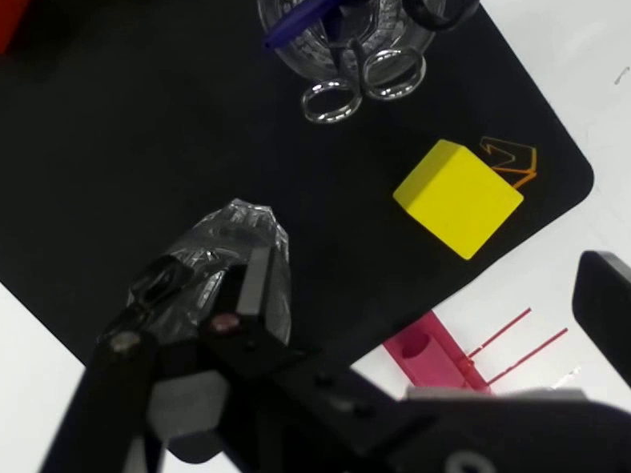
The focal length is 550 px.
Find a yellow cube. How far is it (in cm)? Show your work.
Location: (455, 195)
Edge pixels: (428, 230), (485, 165)
Size in the image = √((485 - 428)² + (230 - 165)²) = 86 px
True size ≈ 4.9 cm
Depth = focal length · true size / size in the image = 550 · 4.9 / 86 = 31.3 cm
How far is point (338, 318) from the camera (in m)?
0.393
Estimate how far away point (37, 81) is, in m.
0.353
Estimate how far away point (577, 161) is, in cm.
36.2
